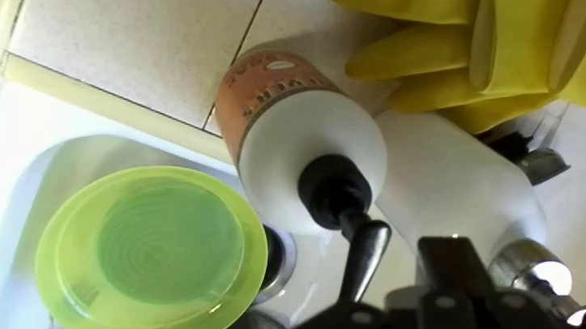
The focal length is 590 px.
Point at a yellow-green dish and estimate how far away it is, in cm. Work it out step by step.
Pixel: (151, 258)
Endpoints: (37, 282), (266, 238)
Size in pixels = √((266 - 37)² + (282 - 238)²) = 233 px
Real size ≈ 18.6 cm
Depth = focal length · real size / size in pixels = 590 · 18.6 / 233 = 47.1 cm
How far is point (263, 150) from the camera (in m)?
0.248
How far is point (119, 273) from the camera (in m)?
0.514
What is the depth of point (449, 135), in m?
0.331
